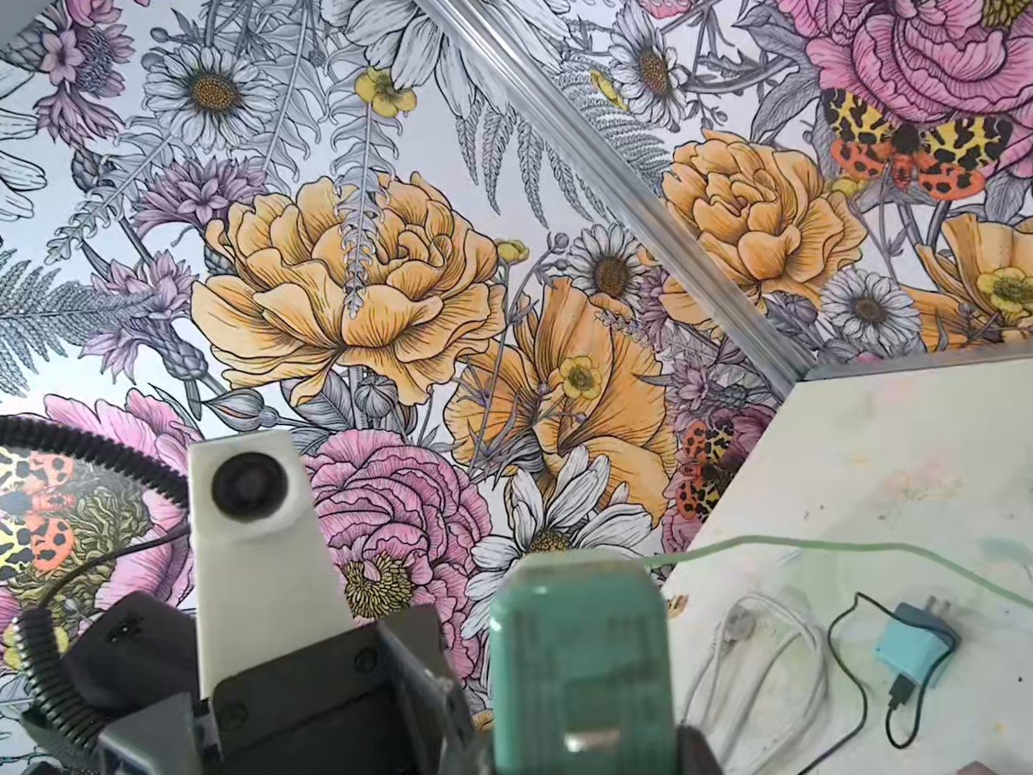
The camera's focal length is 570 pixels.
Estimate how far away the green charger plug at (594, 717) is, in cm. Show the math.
Real size ≈ 2.5 cm
Endpoints: (496, 724), (673, 713)
Size in pixels = √((673 - 496)² + (724 - 713)²) = 177 px
Distance from the camera = focal length · real size / size in pixels = 570 · 2.5 / 177 = 8.1 cm
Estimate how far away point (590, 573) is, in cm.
8.8
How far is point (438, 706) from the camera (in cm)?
15.7
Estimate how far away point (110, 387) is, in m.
0.631
